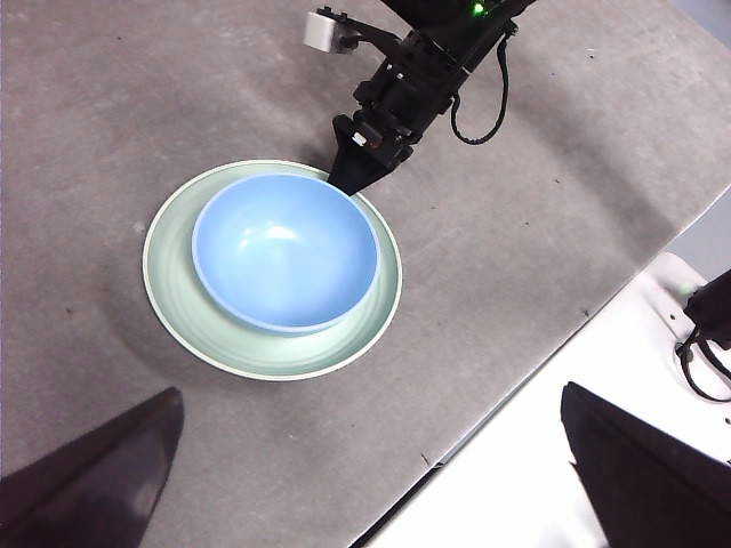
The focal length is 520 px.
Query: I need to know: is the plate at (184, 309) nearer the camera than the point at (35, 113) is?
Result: Yes
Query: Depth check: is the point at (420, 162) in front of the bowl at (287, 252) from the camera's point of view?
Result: No
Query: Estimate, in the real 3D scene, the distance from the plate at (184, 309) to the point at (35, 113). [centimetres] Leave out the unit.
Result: 23.2
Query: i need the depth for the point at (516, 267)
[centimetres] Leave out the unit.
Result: 50.2
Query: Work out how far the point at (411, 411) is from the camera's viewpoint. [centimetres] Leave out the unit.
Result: 40.5
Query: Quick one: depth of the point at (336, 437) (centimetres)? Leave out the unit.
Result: 38.1
